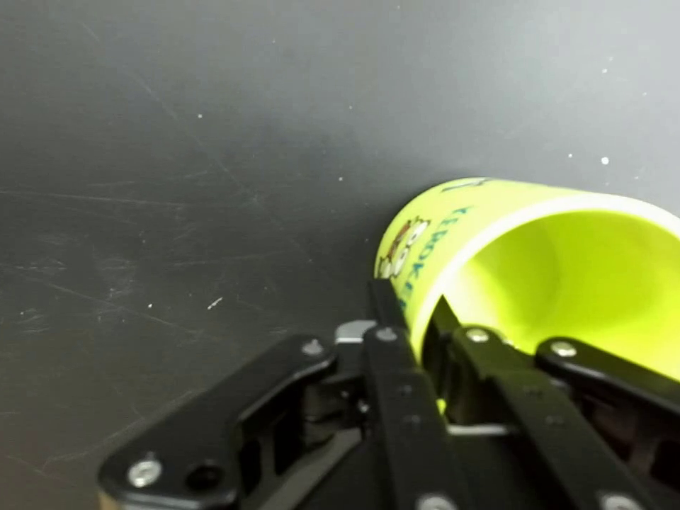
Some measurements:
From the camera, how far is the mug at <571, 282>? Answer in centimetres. 21.1 centimetres.
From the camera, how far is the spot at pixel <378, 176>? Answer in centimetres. 22.7 centimetres.
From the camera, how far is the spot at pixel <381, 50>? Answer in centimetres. 21.6 centimetres.
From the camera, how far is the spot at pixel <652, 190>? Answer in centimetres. 23.1 centimetres.
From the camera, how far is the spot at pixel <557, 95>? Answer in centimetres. 22.2 centimetres.
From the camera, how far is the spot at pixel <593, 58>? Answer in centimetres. 21.9 centimetres.
